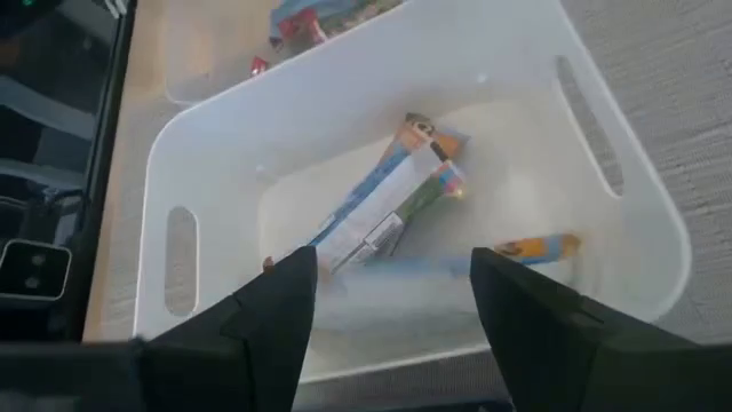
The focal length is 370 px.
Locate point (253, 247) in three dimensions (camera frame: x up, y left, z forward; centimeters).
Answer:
(-2.5, 6.7, 22.7)

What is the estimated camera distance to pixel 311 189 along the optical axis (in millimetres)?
242

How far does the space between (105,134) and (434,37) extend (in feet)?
1.137

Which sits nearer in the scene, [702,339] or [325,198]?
[702,339]

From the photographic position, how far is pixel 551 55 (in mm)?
192

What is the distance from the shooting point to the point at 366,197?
0.178 meters

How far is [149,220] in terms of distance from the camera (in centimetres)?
17.5

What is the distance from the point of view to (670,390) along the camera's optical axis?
0.047 m

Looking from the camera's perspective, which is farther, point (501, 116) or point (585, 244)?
point (501, 116)

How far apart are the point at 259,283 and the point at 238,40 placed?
315 mm

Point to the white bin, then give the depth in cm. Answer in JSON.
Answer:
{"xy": [219, 127], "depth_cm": 20.8}

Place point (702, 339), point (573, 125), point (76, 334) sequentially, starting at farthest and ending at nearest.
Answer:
1. point (76, 334)
2. point (573, 125)
3. point (702, 339)

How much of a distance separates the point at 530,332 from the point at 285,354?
0.052 m

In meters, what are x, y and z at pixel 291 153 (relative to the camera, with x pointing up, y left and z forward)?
(0.035, 0.048, 0.245)

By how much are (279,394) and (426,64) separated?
0.576 feet

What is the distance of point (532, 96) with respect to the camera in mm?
200

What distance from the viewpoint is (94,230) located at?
1.049 feet

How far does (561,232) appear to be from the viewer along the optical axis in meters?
0.174
